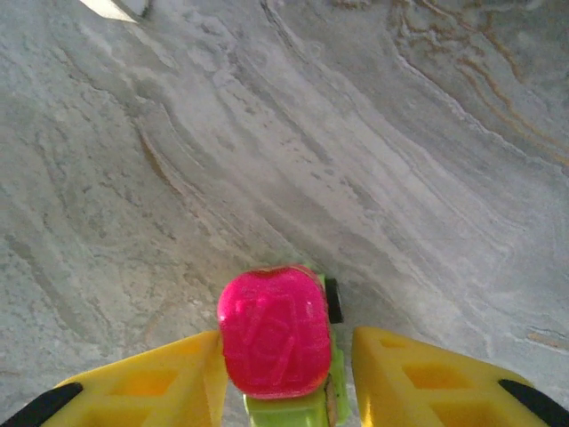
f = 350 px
Looking at this photo, what's the depth of the small magenta-topped truck seen at <271, 334> (metres)?
0.075

how far away is the spot at <66, 395> from the grey marbled table seen at <400, 133>
(in metres)
0.100

Is it the case that the spot at <472, 238> is closer to the camera than the spot at <375, 365>? Reply YES or NO.
NO

How far is the small magenta-topped truck seen at <271, 334> away from the spot at <375, 365> (metres)?
0.023

Distance from camera: which is greater, the spot at <212, 363> or the grey marbled table seen at <400, 133>?
grey marbled table seen at <400, 133>

How far off is the spot at <97, 163> from whoever took this picture (metres)?
0.111

If you measured straight from the spot at <137, 362> to the spot at <212, 363> with a ruler, what would you get (metres)?
0.016

Please report the distance between the lens and the spot at <137, 362>. (in metres)
0.073

